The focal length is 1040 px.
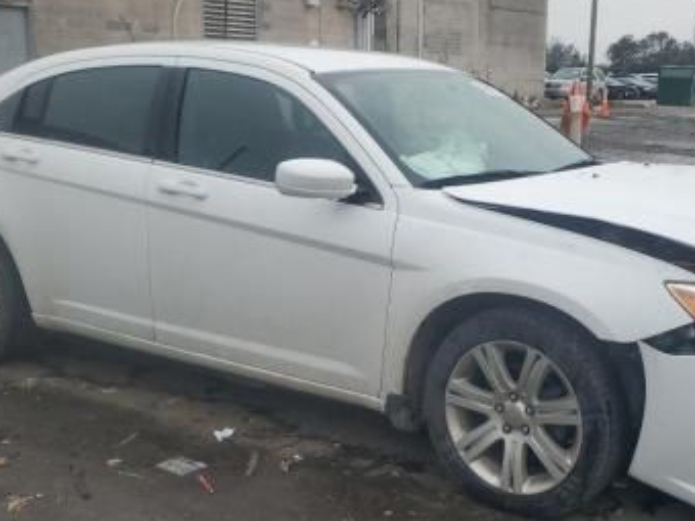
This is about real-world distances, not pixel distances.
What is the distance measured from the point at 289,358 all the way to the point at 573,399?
48.7 inches

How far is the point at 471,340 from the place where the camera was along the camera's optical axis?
144 inches

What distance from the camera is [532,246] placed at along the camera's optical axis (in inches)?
139

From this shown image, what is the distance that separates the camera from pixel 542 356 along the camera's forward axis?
3484mm

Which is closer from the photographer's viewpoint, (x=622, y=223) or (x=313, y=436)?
(x=622, y=223)

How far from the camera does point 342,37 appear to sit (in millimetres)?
23778

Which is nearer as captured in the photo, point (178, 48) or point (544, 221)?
point (544, 221)

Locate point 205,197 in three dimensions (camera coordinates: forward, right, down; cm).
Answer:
(439, -58, -26)

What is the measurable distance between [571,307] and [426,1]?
38.5 metres

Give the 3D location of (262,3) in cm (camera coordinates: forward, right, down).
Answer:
(2199, -171, -531)

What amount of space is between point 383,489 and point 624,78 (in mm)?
60443

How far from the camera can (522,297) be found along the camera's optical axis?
3.53m

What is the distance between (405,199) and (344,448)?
111 centimetres

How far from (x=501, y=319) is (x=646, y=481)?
0.73 metres

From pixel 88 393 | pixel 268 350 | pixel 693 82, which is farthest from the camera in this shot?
pixel 693 82

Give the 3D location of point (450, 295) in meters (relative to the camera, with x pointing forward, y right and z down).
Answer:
(3.67, 0.37, 0.12)

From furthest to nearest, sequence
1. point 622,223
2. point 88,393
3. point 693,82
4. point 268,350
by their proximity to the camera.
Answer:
point 693,82 → point 88,393 → point 268,350 → point 622,223

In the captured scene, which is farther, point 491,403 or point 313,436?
point 313,436

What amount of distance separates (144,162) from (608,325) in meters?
2.29

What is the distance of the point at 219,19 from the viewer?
2159 cm

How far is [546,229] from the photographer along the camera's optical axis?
355cm

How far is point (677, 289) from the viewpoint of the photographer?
325cm

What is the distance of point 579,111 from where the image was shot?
57.9 ft
